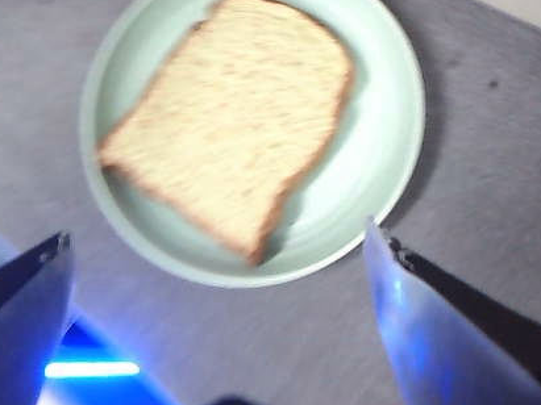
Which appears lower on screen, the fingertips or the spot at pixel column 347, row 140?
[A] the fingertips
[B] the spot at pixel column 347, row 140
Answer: [A]
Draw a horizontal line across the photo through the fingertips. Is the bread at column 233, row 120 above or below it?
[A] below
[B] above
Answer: [B]
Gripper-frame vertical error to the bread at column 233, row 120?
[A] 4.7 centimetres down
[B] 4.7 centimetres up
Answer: [A]
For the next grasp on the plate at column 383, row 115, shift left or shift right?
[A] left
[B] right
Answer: [B]
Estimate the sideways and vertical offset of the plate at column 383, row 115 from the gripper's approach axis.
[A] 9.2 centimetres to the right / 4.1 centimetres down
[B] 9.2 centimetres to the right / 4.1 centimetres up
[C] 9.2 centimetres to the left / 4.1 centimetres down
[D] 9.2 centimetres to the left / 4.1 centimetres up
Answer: [A]
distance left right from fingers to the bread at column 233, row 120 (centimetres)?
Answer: 0.7 centimetres to the right
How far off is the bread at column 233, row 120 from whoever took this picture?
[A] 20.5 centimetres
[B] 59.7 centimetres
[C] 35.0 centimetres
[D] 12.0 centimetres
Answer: [C]
